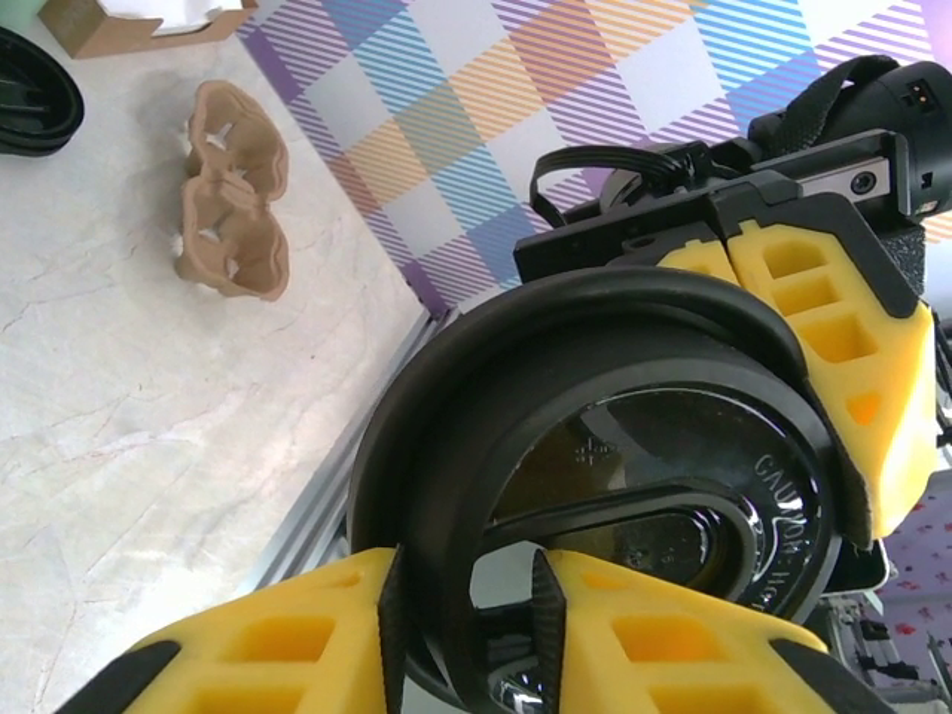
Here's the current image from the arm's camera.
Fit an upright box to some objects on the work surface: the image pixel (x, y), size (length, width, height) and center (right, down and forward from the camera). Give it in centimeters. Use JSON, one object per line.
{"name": "brown cardboard cup carrier", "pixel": [237, 165], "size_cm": [20.5, 9.5, 4.5], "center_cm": [-23.0, -15.0, 53.6]}

